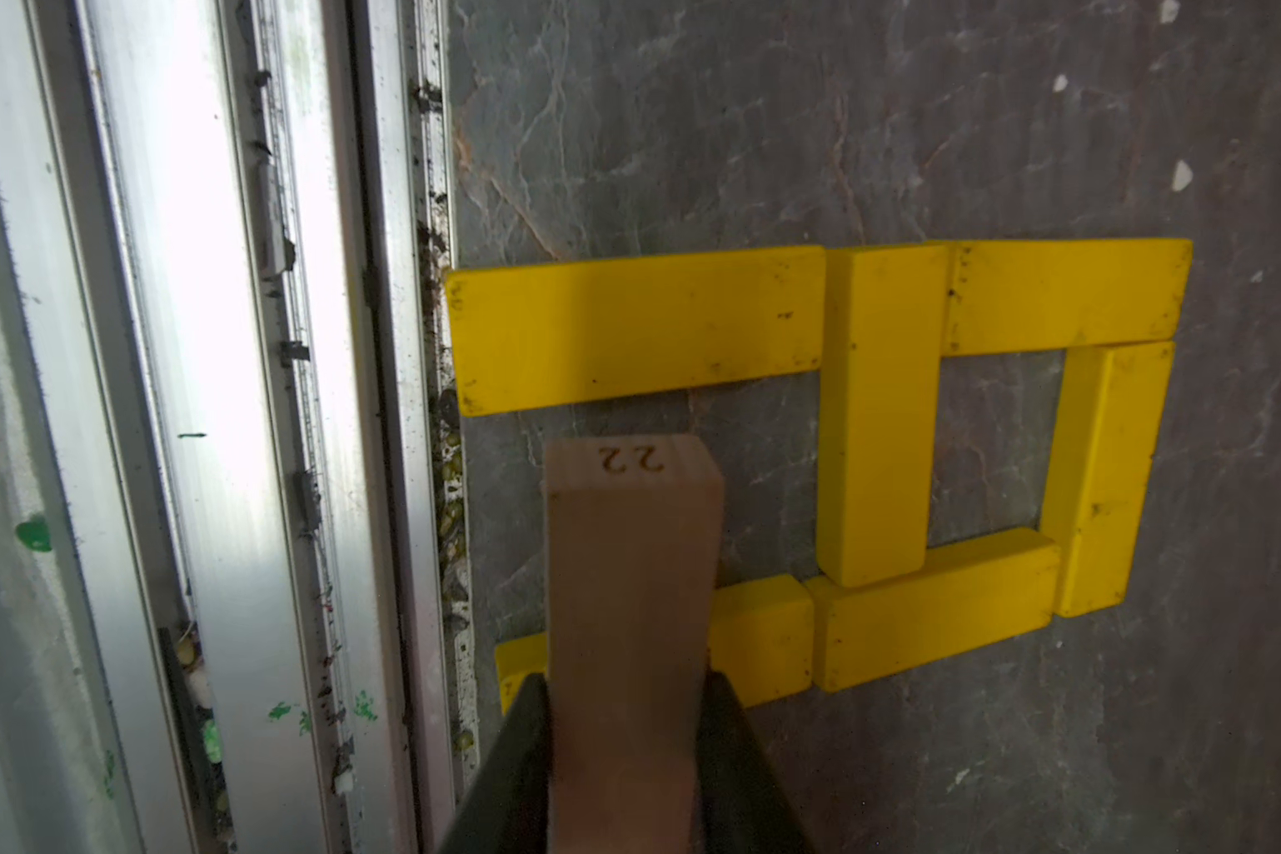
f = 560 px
[request] Moving straight at a fixed speed, which of the bright yellow wooden plank near (1117, 380) or the plain tan wooden plank near (634, 491) would take the camera fewer seconds to touch?
1: the plain tan wooden plank
2: the bright yellow wooden plank
[reply] 1
[request] Would the plain tan wooden plank near (634, 491) need a longer hook than the bright yellow wooden plank near (1117, 380) to pull it in to the camera?
1: yes
2: no
[reply] 2
[request] If a pointer moved straight across the picture from left to right, would it pass the bright yellow wooden plank near (1117, 380) before the plain tan wooden plank near (634, 491)?
1: no
2: yes
[reply] 1
[request] Which side of the bright yellow wooden plank near (1117, 380), left or right in the image, would need padding to protect it from a sideways knock against the plain tan wooden plank near (634, 491)?
1: right
2: left
[reply] 2
